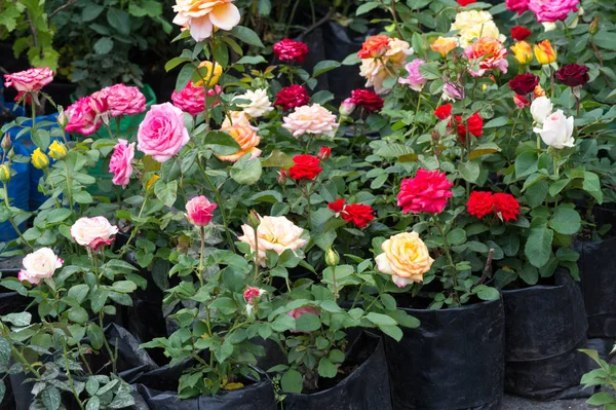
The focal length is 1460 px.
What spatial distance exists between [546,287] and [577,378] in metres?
0.28

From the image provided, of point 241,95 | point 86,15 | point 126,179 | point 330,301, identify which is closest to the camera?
point 330,301

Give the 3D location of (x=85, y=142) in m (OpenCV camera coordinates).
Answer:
(-0.56, -0.16, 3.70)

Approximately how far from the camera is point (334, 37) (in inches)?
252

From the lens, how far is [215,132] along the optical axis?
2.88 m

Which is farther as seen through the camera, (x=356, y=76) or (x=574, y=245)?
(x=356, y=76)

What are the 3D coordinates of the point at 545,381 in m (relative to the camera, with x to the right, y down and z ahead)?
(0.59, 0.44, 3.62)

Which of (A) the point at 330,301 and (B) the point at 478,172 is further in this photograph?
(B) the point at 478,172

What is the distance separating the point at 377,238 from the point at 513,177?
1.86ft

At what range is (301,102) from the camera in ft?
13.1

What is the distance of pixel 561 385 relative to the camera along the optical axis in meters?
3.63

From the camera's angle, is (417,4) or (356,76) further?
(356,76)

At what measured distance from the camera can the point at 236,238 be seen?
3579 millimetres

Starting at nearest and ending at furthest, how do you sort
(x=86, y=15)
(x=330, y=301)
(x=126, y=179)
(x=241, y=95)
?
(x=330, y=301), (x=126, y=179), (x=241, y=95), (x=86, y=15)

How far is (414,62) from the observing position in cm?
388

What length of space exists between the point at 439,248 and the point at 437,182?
1.60 feet

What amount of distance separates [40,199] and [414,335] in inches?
80.3

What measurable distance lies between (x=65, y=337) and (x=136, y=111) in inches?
36.7

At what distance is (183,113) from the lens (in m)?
2.87

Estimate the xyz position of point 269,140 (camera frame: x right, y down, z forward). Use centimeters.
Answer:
(-11, -18, 406)

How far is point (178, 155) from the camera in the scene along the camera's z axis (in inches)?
114

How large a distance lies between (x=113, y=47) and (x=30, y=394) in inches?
115

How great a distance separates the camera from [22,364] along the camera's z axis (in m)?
2.79
